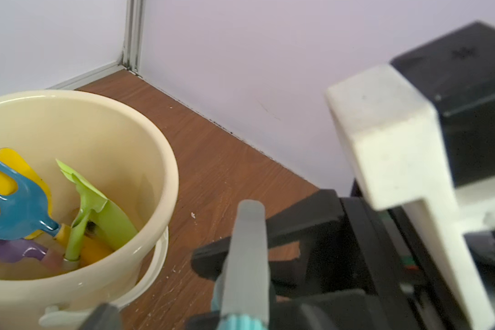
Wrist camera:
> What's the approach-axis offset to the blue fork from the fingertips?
16.8 cm
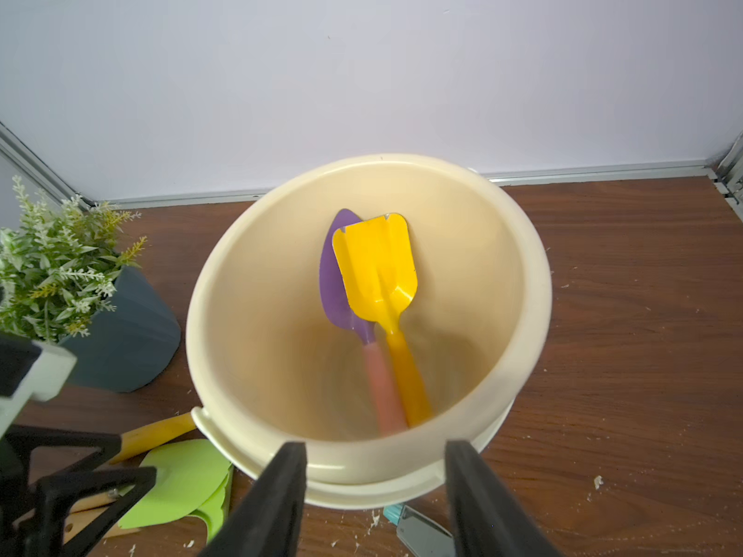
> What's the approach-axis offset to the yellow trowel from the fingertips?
19.6 cm
